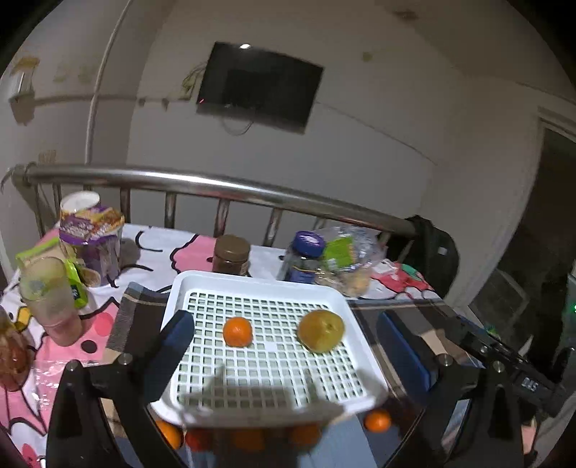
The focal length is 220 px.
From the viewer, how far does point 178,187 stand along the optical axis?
48.5 cm

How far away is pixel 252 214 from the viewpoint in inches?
65.84

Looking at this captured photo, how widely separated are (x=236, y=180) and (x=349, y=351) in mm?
454

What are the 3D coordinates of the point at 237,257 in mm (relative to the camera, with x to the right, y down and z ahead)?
(-88, 19, 407)

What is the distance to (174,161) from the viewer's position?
53.38 inches

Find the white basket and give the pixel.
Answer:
(262,279)

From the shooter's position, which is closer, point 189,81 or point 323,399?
point 323,399

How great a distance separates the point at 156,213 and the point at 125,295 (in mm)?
1436

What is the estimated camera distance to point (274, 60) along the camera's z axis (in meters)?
1.046

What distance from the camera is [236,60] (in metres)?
1.002

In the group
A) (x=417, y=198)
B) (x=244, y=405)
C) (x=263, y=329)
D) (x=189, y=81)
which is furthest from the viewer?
(x=417, y=198)

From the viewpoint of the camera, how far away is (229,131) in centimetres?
133.5

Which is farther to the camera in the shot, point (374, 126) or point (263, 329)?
point (374, 126)

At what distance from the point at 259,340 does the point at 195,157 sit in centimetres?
144.5

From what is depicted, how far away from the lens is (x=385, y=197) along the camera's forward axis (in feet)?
5.979

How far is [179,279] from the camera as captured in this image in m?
0.337

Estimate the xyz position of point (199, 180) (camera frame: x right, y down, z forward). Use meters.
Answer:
(-0.208, -0.164, 0.492)

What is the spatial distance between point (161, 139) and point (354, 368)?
5.467 feet
